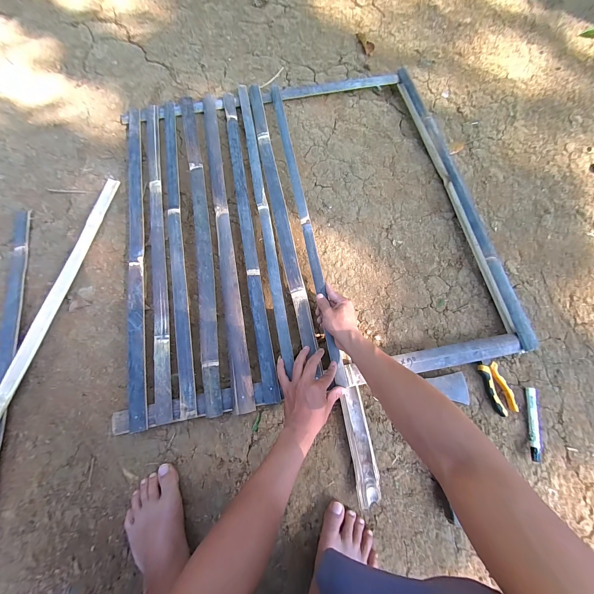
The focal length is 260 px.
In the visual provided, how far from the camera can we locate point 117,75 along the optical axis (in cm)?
82.9

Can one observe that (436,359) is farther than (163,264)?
No

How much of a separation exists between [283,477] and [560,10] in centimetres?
182.6

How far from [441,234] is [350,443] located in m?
0.564

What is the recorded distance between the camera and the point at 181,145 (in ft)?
2.532

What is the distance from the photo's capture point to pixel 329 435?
1.706 ft

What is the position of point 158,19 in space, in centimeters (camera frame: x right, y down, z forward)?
(-49.8, -99.8, 92.4)

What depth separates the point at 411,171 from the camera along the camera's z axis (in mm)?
745

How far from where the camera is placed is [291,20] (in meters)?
0.959

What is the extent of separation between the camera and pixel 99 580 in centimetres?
45.9

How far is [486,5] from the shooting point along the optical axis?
3.261 feet

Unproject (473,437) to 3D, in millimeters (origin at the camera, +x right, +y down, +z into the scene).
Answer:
(198, 157, 286)

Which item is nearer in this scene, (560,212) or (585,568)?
(585,568)

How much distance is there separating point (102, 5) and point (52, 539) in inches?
63.95

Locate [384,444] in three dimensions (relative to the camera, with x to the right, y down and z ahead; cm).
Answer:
(17.8, 29.8, 51.7)

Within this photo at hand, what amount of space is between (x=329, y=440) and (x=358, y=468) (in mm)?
70

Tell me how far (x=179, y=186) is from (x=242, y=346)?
1.604 ft

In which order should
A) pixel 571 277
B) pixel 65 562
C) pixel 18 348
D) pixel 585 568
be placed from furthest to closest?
1. pixel 571 277
2. pixel 18 348
3. pixel 65 562
4. pixel 585 568

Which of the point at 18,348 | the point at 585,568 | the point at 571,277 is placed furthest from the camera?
the point at 571,277

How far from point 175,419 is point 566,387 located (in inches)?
33.31

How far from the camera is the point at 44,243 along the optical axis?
0.652 metres

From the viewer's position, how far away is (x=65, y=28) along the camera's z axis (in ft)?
2.975

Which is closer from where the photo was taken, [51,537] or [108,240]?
[51,537]
